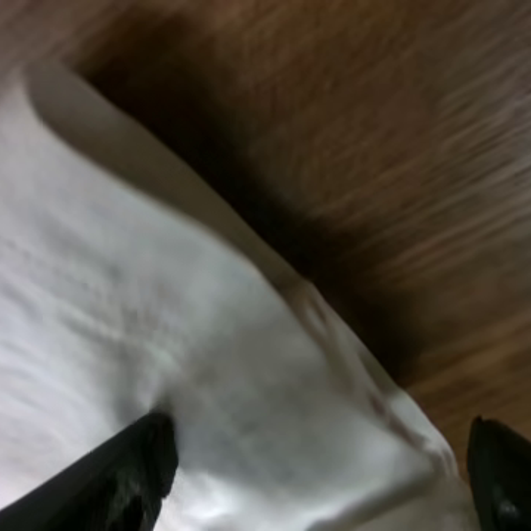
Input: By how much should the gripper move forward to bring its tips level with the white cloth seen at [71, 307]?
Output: roughly 0.005 m
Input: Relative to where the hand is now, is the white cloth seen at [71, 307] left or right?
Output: left
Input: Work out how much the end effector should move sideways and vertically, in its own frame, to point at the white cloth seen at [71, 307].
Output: left: 0.046 m; up: 0.027 m
